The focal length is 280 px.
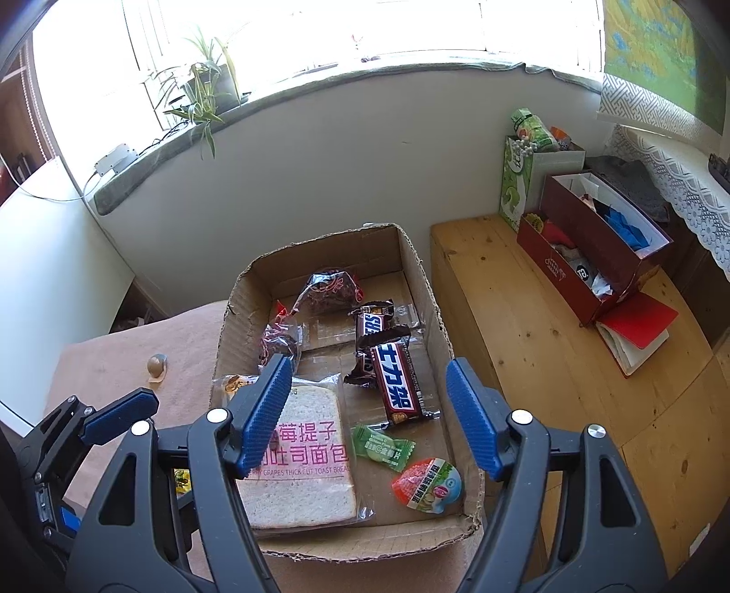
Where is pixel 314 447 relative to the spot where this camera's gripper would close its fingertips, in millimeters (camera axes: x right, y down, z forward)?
(-34, 65, 26)

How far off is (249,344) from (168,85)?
1.43m

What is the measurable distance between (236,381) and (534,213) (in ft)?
2.37

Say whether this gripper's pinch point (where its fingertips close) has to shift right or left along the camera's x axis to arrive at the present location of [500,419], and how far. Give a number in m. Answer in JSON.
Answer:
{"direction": "right", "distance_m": 0.039}

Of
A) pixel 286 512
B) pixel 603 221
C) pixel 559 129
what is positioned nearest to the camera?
pixel 286 512

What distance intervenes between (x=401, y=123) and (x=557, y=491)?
77.1 centimetres

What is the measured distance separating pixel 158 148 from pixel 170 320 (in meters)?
0.46

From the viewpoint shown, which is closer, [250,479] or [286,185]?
[250,479]

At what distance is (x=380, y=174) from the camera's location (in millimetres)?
630

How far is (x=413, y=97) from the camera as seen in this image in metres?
0.50

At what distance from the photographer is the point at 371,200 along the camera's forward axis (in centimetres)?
67.8

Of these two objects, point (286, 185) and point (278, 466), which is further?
point (286, 185)

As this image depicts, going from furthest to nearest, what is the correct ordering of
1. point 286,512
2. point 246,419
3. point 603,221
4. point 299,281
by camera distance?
point 603,221, point 299,281, point 286,512, point 246,419

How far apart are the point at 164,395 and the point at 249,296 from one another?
17.3 cm

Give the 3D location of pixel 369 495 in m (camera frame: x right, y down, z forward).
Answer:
(0.001, 0.147, 0.160)

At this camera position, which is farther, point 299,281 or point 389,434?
point 299,281

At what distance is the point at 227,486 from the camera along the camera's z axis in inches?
1.81

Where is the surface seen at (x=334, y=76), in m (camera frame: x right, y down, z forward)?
(-0.066, -0.428, 0.452)

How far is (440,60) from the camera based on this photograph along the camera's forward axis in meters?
0.44

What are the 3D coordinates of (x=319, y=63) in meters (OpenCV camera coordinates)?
(-0.214, -0.997, 0.947)

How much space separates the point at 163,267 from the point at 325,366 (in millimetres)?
771

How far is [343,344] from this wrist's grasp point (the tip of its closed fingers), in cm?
12.9

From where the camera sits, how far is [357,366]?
21.9 centimetres

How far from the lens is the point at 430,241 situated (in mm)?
798

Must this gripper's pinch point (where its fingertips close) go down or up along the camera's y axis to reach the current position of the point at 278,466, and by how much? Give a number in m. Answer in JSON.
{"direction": "down", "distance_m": 0.074}

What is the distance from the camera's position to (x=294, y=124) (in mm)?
513

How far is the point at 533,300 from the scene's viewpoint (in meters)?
0.54
